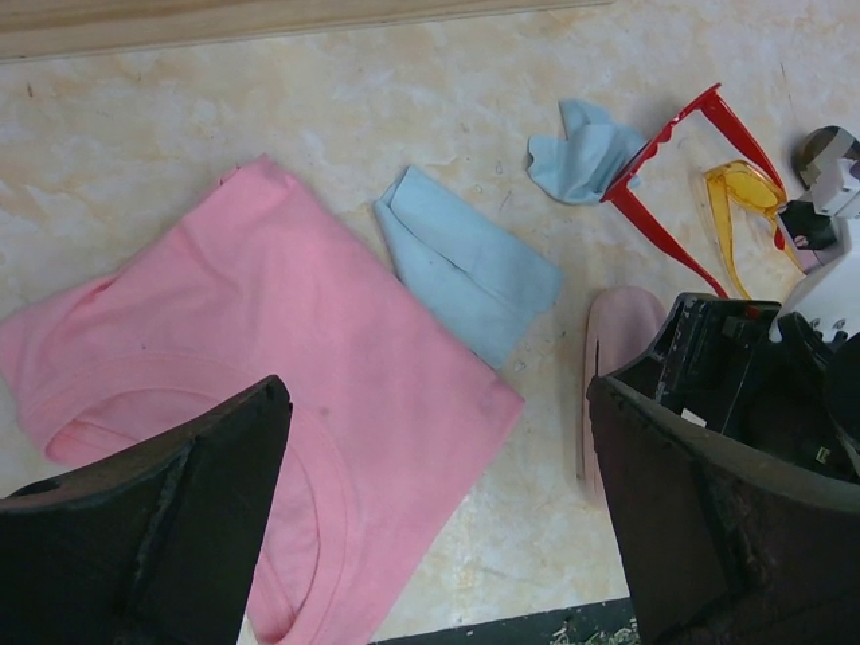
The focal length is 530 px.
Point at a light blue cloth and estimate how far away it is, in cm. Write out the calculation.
Location: (473, 274)
Edge pixels: (381, 198), (530, 322)
Apparent span = √((530 − 381)² + (322 − 198)²) = 194 px
True span ≈ 13.4 cm
Depth = focal length × true span ÷ apparent span = 530 × 13.4 ÷ 194 = 36.6 cm
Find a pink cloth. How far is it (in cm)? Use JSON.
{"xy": [258, 288], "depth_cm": 29.0}
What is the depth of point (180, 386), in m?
0.275
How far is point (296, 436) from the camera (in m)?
0.291
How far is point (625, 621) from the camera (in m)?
0.378
